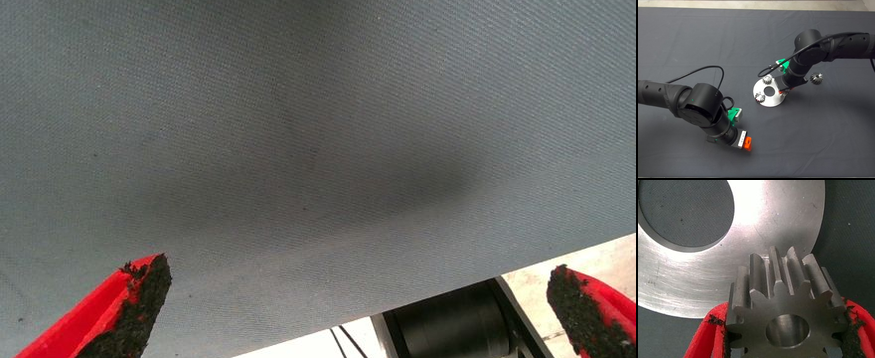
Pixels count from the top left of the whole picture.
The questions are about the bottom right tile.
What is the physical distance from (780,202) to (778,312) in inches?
2.22

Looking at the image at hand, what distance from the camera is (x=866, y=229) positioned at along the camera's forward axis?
0.12 meters

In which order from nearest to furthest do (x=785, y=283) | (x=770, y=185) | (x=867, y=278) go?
(x=785, y=283)
(x=770, y=185)
(x=867, y=278)

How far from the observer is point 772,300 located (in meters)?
0.08

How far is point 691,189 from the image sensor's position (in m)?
0.12

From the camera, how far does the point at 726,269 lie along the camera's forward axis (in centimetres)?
13.1

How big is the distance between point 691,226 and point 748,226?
3.2 cm

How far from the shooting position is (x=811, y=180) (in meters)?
0.11

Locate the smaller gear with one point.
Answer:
(782,312)

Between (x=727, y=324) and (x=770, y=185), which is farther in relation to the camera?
(x=770, y=185)

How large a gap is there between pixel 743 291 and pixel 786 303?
0.02 meters

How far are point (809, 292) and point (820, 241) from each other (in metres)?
0.06

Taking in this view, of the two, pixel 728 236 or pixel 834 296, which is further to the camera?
pixel 728 236

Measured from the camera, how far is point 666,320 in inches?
6.27

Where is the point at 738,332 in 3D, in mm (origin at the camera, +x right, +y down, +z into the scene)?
(-6, 21, 83)

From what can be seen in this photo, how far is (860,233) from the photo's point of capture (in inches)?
4.98

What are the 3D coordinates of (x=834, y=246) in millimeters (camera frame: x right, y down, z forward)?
(44, -13, 131)

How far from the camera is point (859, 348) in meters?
0.07
